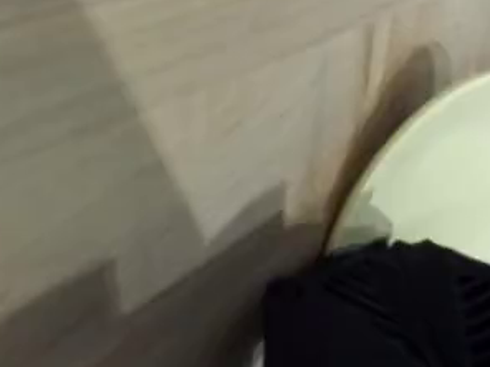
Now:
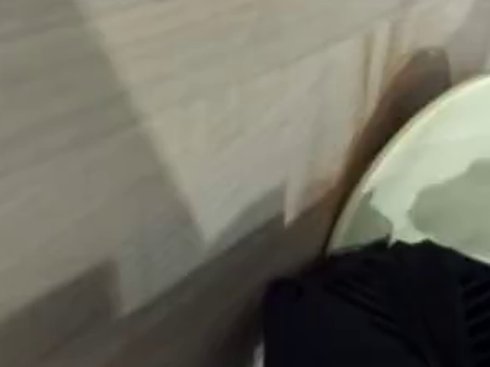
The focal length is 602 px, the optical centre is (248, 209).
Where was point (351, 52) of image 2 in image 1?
[352, 44]
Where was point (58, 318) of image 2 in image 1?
[55, 312]
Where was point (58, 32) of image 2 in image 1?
[54, 20]
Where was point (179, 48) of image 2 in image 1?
[177, 39]
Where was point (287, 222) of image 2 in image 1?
[286, 220]
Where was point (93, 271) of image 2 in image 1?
[91, 268]
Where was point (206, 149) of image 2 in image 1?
[205, 142]
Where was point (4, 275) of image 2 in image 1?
out of view
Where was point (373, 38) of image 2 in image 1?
[374, 31]
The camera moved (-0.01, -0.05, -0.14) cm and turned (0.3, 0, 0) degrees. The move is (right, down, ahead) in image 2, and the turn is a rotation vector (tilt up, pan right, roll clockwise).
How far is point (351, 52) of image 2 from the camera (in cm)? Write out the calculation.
Same point in image 1: (352, 44)
Lens distortion: small
With the camera's turn undone = (352, 44) rotated by (-0.3, 0, 0) degrees = (352, 47)
Disparity in y = 47 - 52 = -5 px, too small to triangulate
Depth by eye ≈ 15.4 cm
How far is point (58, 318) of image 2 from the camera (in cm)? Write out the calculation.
Same point in image 1: (55, 312)
Lens distortion: small
With the camera's turn undone = (55, 312) rotated by (-0.3, 0, 0) degrees = (55, 315)
Disparity in x = 55 - 58 = -3 px, too small to triangulate
Depth by eye ≈ 9.7 cm
